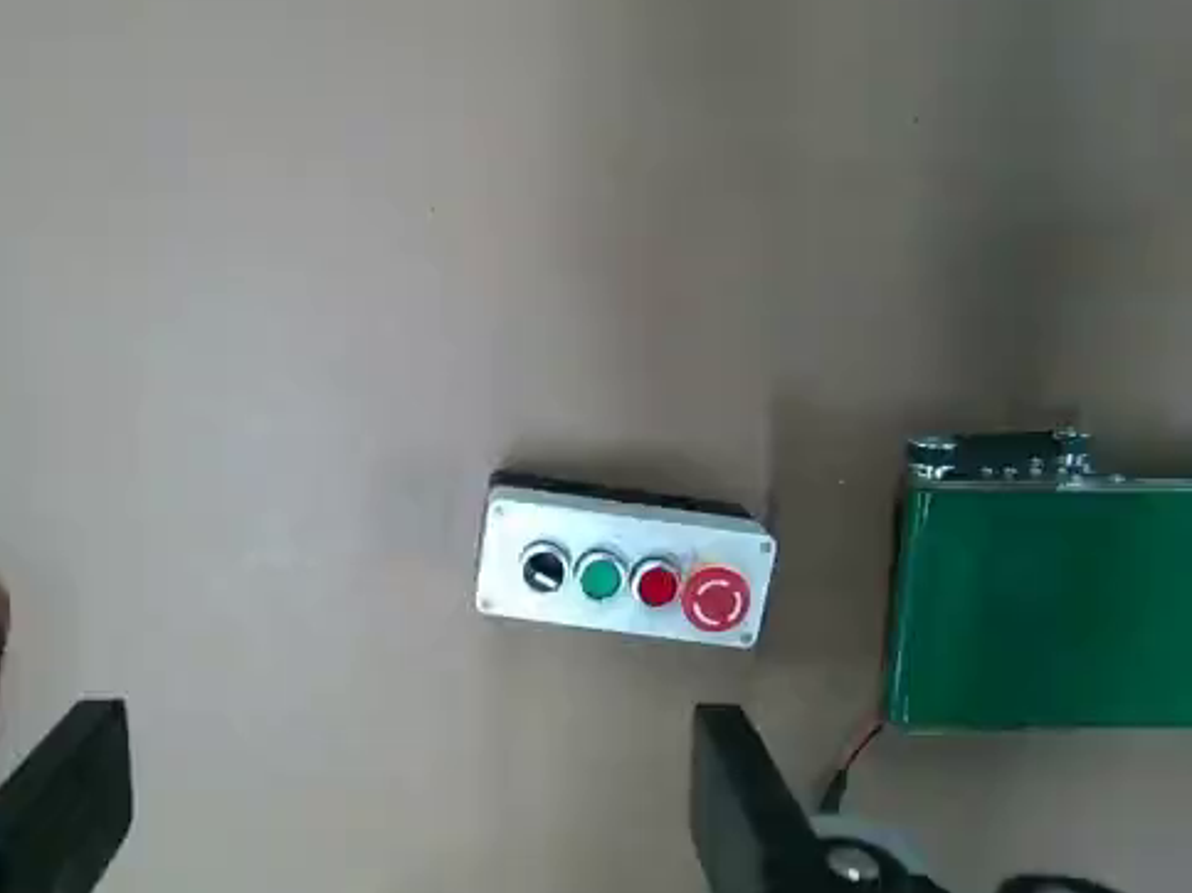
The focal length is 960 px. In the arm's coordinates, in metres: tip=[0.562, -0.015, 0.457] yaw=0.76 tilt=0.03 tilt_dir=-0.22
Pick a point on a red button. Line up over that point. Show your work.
Red button: at (714, 593)
Where the gripper would land: (453, 376)
Offset right in the image ≈ 0.150 m
Offset up in the image ≈ -0.115 m
Image right, in the arm's axes = (cos(yaw), sin(yaw)) = (cos(0.76), sin(0.76)) = (0.725, 0.689)
Image up, in the arm's axes = (-sin(yaw), cos(yaw)) = (-0.689, 0.725)
Move = offset right × image right + offset up × image up = 0.150 × (0.725, 0.689) + (-0.115) × (-0.689, 0.725) = (0.188, 0.020) m
Goal = tip + move = (0.562, -0.015) + (0.188, 0.020) = (0.750, 0.005) m
Length of the move = √(0.188² + 0.020²) = 0.189 m
Already lined up (within 0.02 m)? 0.189 ≥ 0.02, so no
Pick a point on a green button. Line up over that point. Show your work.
Green button: at (598, 573)
Where the gripper would land: (453, 376)
Offset right in the image ≈ 0.085 m
Offset up in the image ≈ -0.105 m
Image right, in the arm's axes = (cos(yaw), sin(yaw)) = (cos(0.76), sin(0.76)) = (0.725, 0.689)
Image up, in the arm's axes = (-sin(yaw), cos(yaw)) = (-0.689, 0.725)
Move = offset right × image right + offset up × image up = 0.085 × (0.725, 0.689) + (-0.105) × (-0.689, 0.725) = (0.134, -0.018) m
Goal = tip + move = (0.562, -0.015) + (0.134, -0.018) = (0.696, -0.033) m
Length of the move = √(0.134² + (-0.018)²) = 0.135 m
Already lined up (within 0.02 m)? 0.135 ≥ 0.02, so no
